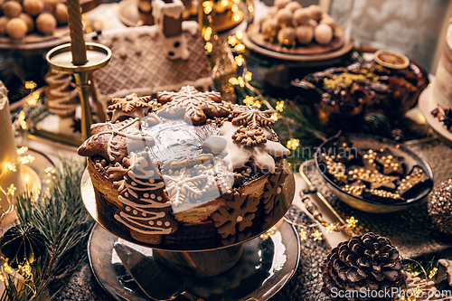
distance from camera to the dark ceramic bowl at (376, 145) (mm)? No need to be exact. Say it as you would aloud.
=> eight hundred fifty-four millimetres
distance from camera to pixel (403, 152) (mm)? No need to be exact. Say it as you would aloud.
=> eight hundred thirty-four millimetres
distance from camera to the bowl filled with cookie at (373, 173) (mm)? No need to be exact. Say it as you would aloud.
=> eight hundred twenty-three millimetres
distance from camera to the gingerbread tree cookie at (145, 202) (mm)? No need to be exact. Say it as you would aloud.
=> five hundred eighty-four millimetres
distance from camera to the baked dessert loaf at (187, 169) (mm)? No need to be exact. Say it as you would aloud.
=> six hundred three millimetres
distance from camera to the candlestick holder at (80, 74) (mm)? No need to be exact. Say it as you would aloud.
=> seven hundred nineteen millimetres
How much is the distance from the bowl filled with cookie at (373, 173) to the baked dessert loaf at (187, 169) (mm)? No need to be exact. Say it as you would aloud.
=> three hundred thirty-three millimetres
Are the camera and pixel (217, 218) separated by more than 1000 millimetres? True or false?
=> false
